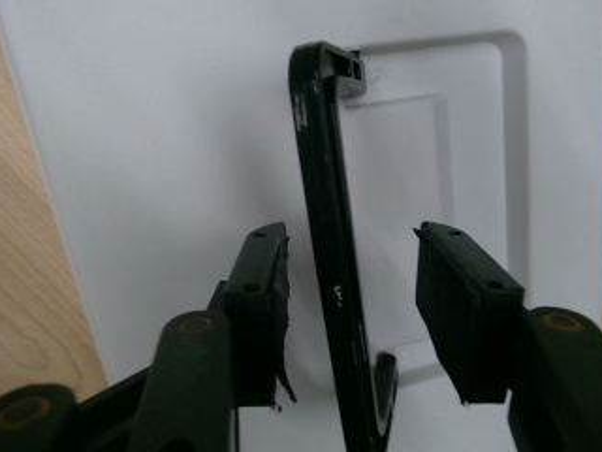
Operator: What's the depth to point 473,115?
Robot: 0.126 m or so.
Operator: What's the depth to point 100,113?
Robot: 0.108 m or so.
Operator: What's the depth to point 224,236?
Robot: 0.120 m or so.
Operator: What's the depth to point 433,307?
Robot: 0.087 m or so.
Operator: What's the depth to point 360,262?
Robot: 0.129 m or so.
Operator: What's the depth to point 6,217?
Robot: 0.134 m or so.
